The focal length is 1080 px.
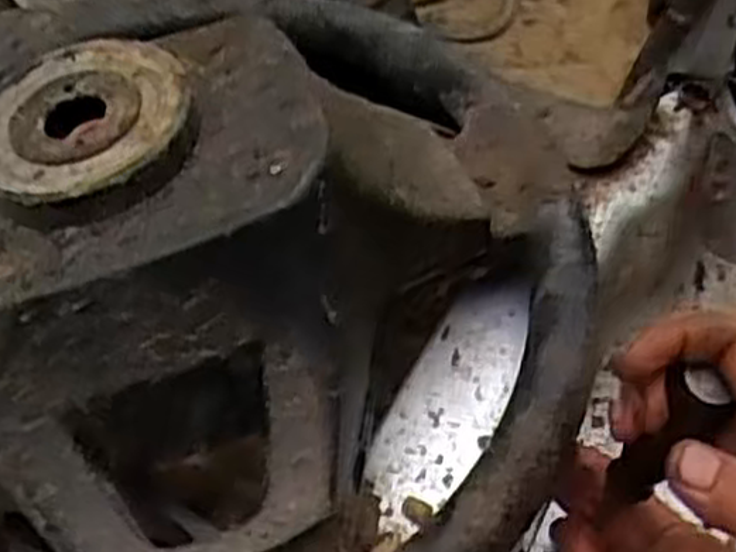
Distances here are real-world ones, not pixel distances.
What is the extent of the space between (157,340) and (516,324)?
0.182 m

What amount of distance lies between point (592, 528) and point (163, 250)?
0.786 feet

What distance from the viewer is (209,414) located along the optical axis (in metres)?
0.395

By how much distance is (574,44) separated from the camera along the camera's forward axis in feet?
6.948

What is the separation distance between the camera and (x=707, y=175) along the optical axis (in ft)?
1.973

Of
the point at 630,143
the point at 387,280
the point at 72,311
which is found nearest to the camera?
the point at 72,311

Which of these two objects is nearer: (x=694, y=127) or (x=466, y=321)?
(x=466, y=321)

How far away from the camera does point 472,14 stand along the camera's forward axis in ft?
7.193

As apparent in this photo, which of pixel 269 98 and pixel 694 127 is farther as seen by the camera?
pixel 694 127

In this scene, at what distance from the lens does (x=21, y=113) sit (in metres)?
0.404

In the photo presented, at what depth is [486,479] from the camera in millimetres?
395

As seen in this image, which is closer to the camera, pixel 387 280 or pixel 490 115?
pixel 387 280

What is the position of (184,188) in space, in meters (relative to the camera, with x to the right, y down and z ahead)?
(-0.065, -0.031, 0.385)

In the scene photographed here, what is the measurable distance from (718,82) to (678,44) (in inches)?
1.25

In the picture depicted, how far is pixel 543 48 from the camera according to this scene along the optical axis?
209.3 cm

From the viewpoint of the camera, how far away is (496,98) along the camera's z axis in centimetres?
52.0

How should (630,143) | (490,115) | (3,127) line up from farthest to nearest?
(630,143)
(490,115)
(3,127)

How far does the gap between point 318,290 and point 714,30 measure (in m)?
0.294

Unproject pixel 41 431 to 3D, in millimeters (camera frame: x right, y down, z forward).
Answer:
(-113, 54, 376)

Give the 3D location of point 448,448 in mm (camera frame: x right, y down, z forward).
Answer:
(34, 73, 453)

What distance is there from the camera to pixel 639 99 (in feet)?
1.907

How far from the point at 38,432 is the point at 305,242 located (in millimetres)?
114

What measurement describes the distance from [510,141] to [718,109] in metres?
0.142
